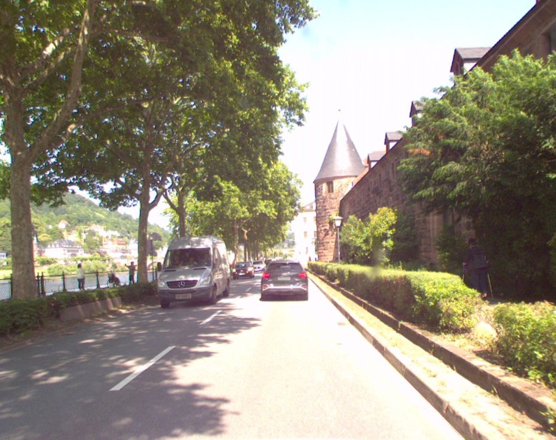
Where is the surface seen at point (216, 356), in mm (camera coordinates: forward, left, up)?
(7482, 985, -2149)

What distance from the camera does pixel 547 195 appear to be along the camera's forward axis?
11.0 meters

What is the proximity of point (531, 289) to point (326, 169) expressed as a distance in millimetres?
52286

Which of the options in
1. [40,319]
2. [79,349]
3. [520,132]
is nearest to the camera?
[79,349]

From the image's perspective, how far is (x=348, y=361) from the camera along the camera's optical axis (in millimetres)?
6904

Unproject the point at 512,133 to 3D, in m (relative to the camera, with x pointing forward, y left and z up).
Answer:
(10.85, -5.19, 1.87)

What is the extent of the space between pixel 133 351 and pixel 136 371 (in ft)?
5.69

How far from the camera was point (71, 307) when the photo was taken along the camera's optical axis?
44.8 ft

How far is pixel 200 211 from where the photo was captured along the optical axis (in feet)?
199

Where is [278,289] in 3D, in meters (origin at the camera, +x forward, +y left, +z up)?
(17.02, 0.00, -2.50)

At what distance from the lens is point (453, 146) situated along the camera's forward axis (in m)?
12.5

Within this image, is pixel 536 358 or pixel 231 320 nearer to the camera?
pixel 536 358

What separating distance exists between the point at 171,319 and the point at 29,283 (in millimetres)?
5556

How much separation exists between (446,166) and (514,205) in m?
2.52

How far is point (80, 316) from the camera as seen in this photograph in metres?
14.0

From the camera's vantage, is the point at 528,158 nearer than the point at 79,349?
No

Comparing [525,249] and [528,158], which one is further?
[525,249]

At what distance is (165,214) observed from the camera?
64.0 m

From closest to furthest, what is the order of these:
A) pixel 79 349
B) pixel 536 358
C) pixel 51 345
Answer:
pixel 536 358 < pixel 79 349 < pixel 51 345

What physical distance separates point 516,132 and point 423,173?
409 centimetres

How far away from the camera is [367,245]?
1439 inches

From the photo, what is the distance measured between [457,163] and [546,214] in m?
2.39

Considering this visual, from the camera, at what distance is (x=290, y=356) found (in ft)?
24.3
